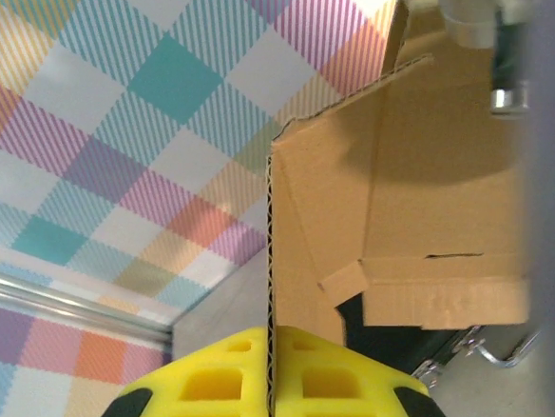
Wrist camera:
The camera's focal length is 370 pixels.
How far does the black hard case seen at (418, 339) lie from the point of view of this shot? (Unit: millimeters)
Somewhere near 347 millimeters.
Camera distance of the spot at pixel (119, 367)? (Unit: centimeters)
Roughly 70.3 centimeters from the viewpoint.
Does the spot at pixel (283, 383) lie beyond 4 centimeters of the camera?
Yes
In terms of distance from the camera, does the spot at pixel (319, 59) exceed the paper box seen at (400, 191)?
Yes
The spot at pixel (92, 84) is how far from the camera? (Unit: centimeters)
The camera is 44.9 centimeters from the spot at pixel (92, 84).
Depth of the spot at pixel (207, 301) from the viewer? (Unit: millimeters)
Around 735 millimeters.
